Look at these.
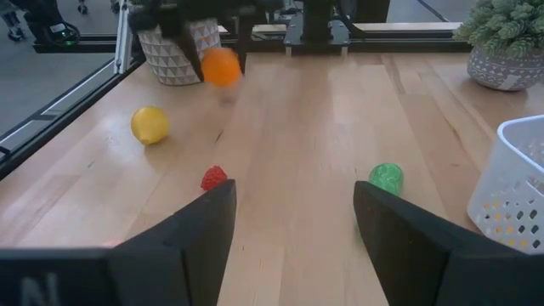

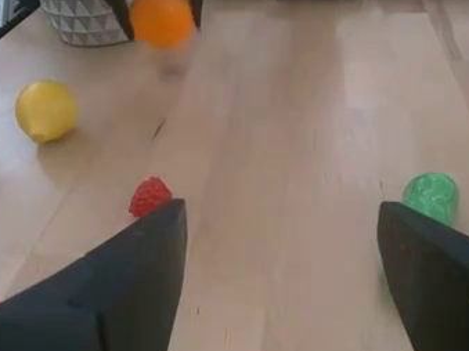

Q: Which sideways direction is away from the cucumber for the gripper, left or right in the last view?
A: Left.
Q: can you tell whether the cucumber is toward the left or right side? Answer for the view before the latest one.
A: Right.
